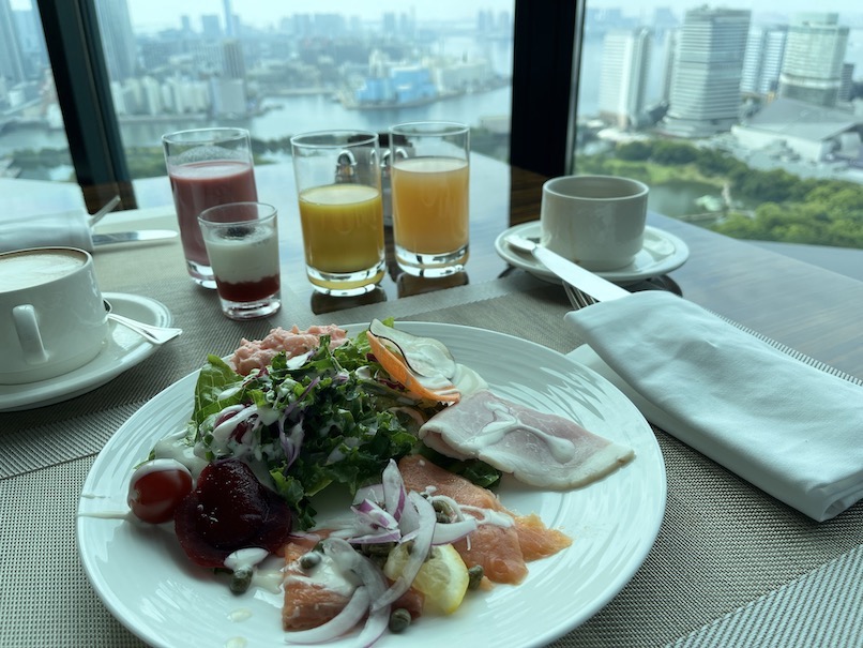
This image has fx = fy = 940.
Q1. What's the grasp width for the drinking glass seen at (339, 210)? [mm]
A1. 57 mm

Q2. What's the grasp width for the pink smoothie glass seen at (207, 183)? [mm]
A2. 65 mm

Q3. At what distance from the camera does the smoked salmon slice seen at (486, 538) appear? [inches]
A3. 17.2 in

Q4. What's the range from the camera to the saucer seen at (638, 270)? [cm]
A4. 65.5 cm

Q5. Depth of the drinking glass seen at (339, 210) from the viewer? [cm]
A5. 65.4 cm

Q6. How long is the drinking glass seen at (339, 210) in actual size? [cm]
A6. 11.7 cm

